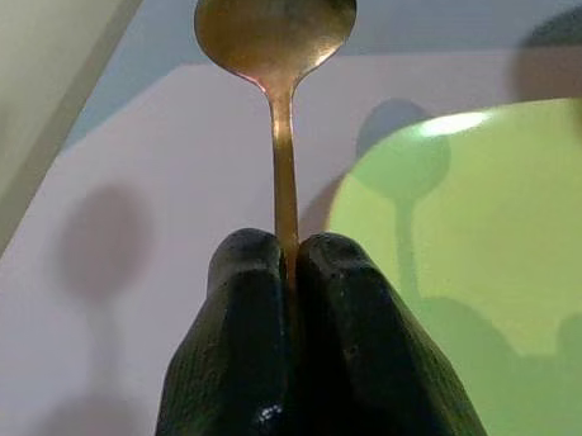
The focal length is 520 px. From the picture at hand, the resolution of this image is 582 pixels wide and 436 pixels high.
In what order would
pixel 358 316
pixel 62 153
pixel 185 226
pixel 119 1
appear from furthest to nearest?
pixel 119 1 → pixel 62 153 → pixel 185 226 → pixel 358 316

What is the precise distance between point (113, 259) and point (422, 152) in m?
0.134

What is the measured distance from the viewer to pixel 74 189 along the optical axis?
0.813ft

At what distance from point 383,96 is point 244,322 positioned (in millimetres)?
211

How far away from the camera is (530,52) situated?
0.264 m

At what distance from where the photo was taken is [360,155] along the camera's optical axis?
0.762 ft

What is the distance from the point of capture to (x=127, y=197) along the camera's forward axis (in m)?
0.237

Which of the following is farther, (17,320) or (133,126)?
(133,126)

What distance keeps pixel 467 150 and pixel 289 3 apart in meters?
0.105

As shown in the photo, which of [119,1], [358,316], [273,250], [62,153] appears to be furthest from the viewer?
[119,1]

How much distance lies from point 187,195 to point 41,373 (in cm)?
9.4

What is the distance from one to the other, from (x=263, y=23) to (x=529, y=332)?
4.75 inches

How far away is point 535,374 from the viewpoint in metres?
0.155

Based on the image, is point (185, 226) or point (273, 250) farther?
point (185, 226)

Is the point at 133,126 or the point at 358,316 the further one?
the point at 133,126

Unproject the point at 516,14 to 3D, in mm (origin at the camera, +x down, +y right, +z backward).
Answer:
(-111, 122, -288)

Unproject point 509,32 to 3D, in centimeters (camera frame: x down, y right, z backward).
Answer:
(-9.8, 11.4, -27.9)

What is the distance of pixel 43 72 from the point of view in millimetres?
315

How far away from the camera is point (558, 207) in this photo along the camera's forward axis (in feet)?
0.629

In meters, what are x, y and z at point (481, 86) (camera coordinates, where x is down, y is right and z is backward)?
(-0.062, 0.090, -0.251)

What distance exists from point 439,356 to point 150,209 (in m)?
0.182

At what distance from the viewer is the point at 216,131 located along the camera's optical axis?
260 millimetres

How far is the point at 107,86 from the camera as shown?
0.308 meters
